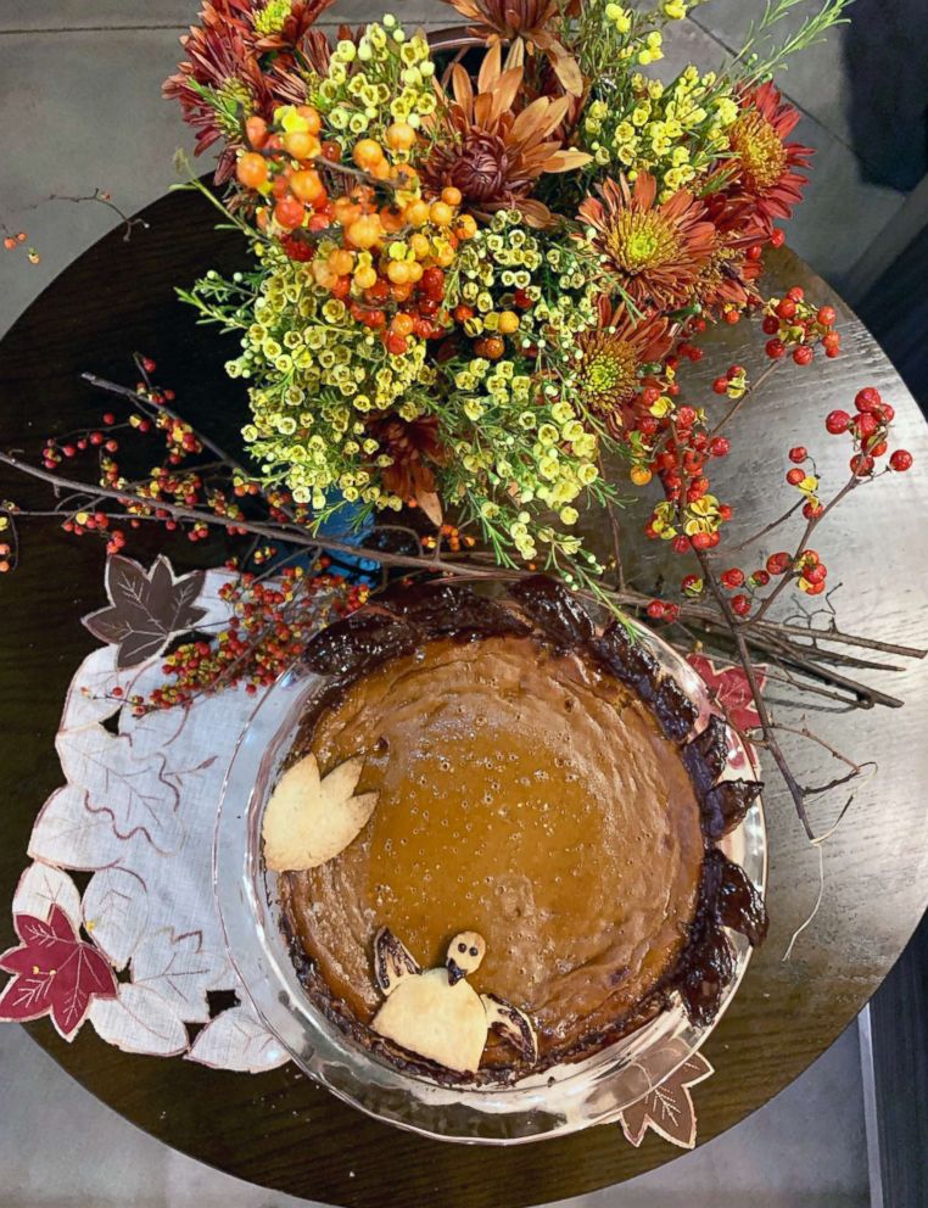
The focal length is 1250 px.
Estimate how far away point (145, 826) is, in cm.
63.6
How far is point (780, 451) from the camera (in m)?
0.66
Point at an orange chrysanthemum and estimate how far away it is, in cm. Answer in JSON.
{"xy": [496, 143], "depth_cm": 42.8}
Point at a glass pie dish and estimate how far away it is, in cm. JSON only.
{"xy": [375, 1072], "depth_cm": 59.3}
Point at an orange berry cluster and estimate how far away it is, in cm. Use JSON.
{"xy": [358, 222], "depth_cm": 39.6}
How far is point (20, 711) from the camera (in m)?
0.64
